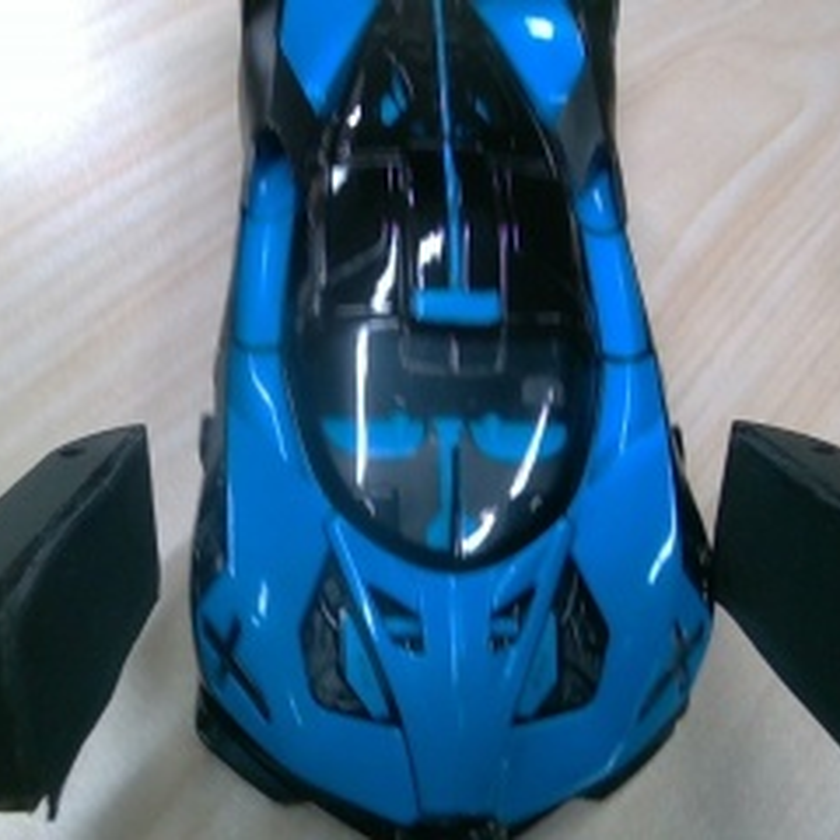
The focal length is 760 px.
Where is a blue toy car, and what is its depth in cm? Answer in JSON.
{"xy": [449, 603], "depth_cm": 9.6}
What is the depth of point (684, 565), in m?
0.09
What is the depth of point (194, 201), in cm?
14.9
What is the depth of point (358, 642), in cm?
9.5
